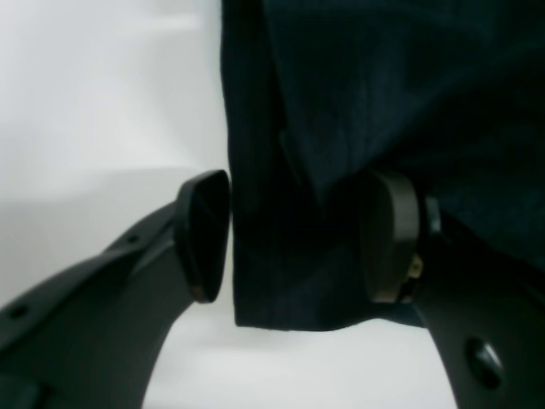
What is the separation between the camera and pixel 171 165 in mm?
134

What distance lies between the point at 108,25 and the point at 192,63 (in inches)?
1.55

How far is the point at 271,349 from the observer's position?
0.143m

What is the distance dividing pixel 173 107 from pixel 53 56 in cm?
5.9

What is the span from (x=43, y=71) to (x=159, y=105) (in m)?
0.058

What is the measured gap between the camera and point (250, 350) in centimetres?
14.8

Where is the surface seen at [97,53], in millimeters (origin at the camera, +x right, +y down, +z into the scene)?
(-70, -61, 133)

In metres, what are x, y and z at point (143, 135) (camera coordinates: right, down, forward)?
(-0.053, -0.029, 0.135)

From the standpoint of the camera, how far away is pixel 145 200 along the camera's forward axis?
142 mm

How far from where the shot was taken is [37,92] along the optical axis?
146 millimetres

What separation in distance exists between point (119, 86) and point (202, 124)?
40 millimetres

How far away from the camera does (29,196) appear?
162 mm

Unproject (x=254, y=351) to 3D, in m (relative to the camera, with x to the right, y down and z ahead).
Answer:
(-0.008, 0.070, 0.147)

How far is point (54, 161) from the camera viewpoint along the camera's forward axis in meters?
0.152

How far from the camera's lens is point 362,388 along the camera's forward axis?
0.134 metres

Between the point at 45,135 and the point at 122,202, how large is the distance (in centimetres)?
4.7

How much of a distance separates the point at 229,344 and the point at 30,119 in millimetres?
138

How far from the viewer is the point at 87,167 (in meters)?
0.147
